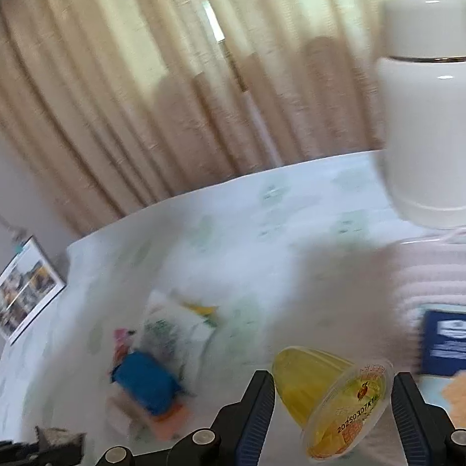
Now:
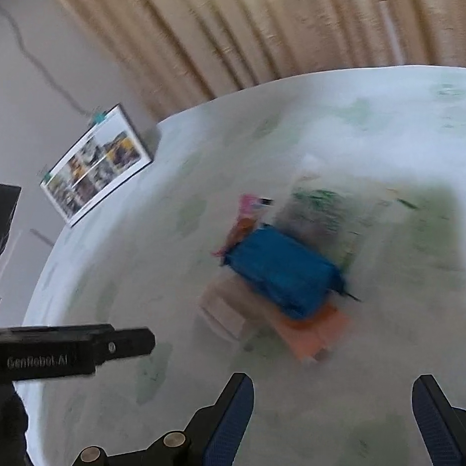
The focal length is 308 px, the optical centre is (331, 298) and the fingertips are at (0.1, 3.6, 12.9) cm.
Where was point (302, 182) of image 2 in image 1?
[152, 314]
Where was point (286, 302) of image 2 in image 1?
[148, 406]
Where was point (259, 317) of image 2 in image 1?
[139, 416]
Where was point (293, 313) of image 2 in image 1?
[152, 412]
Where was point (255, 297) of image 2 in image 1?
[134, 403]
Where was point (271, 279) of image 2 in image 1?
[138, 391]
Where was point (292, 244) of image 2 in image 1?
[148, 364]
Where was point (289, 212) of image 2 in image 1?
[145, 340]
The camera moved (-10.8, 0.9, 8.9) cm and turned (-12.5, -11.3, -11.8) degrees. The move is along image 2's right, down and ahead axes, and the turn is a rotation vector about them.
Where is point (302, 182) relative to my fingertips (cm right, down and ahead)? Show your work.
Match in image 1: (152, 314)
Lens distortion: too large to triangulate
Depth by eye ≈ 23.9 cm
Right of the camera ≈ -2.3 cm
Down from the camera ≈ -9.5 cm
From the fingertips = (right, down, depth) − fingertips = (-2.3, -9.5, 23.9) − (0.1, 3.6, 12.9) = (-2.4, -13.1, 11.0) cm
Between the fingers? no
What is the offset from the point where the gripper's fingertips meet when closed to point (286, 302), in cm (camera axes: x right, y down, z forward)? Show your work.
Match in image 1: (148, 406)
Lens distortion: too large to triangulate
Depth by eye ≈ 20.5 cm
Right of the camera = (x − centre x) × depth / focal length = (286 − 331) × 20.5 / 308 = -3.0 cm
Down from the camera = (y − centre y) × depth / focal length = (302 − 298) × 20.5 / 308 = 0.3 cm
From the fingertips = (right, down, depth) − fingertips = (-3.0, 0.3, 20.5) − (0.1, 3.6, 12.9) = (-3.1, -3.3, 7.6) cm
Between the fingers? no
